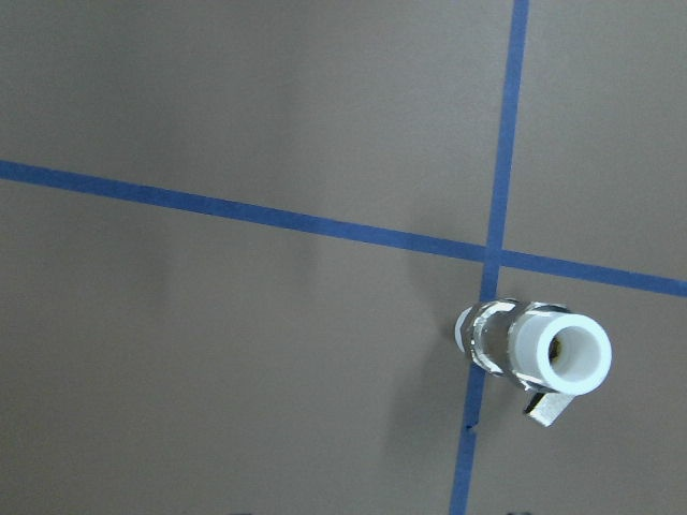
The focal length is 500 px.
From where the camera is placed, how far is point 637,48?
0.318 metres

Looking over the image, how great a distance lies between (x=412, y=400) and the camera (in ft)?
0.957

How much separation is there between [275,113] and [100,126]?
99 mm

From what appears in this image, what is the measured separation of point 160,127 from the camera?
0.934ft

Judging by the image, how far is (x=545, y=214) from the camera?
0.306 m

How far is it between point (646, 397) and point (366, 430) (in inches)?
6.91

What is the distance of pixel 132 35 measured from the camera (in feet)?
0.937

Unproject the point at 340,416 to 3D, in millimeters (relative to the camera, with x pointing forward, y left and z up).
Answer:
(287, 1, -91)

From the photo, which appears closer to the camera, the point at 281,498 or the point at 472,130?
the point at 281,498

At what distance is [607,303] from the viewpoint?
30.7 cm

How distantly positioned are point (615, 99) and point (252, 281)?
254 millimetres

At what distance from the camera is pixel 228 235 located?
0.937 feet

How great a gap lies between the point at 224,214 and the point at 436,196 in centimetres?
12.5

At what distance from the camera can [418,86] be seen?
0.302 meters

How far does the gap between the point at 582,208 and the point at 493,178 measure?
60 millimetres

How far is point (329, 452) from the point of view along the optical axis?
285 millimetres

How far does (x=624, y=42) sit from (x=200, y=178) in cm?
28.0

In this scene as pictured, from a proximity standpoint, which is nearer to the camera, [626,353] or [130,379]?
[130,379]

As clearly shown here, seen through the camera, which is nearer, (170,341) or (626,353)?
(170,341)

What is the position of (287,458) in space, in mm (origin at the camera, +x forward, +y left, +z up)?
(283, 32, -113)

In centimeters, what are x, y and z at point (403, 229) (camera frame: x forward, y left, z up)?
(29.6, -3.5, 1.8)
